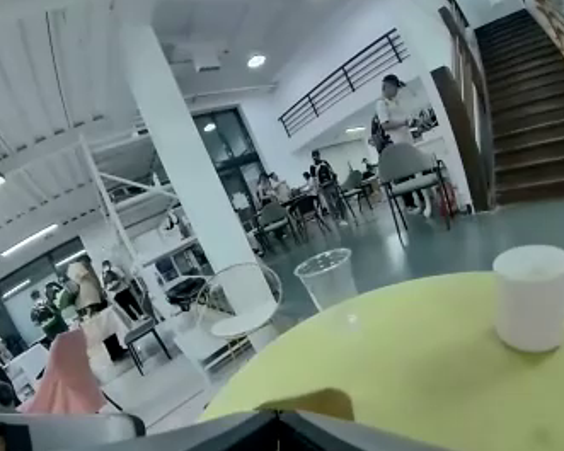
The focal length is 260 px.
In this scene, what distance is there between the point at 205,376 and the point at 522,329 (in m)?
1.98

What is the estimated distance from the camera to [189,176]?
1676 millimetres

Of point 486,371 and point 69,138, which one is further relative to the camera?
point 69,138

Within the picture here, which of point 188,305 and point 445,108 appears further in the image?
point 445,108

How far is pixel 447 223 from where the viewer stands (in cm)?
199.8

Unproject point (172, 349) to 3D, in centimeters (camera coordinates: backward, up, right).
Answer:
(-256.1, -136.7, -126.2)

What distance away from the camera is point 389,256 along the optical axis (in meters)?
2.03

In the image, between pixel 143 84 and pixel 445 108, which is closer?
pixel 143 84

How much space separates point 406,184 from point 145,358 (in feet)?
11.16

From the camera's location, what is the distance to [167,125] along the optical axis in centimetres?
165.0

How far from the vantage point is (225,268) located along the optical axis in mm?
1676

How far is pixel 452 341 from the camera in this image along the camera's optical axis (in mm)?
262

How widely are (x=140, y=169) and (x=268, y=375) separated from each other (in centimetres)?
248.4

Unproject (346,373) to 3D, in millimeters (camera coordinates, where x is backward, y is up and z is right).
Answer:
(-295, -192, 87)

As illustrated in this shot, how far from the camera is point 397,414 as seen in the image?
0.20 meters

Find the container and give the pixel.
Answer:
(532, 305)

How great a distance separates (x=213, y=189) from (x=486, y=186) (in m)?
2.25

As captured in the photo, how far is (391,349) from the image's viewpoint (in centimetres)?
30.3
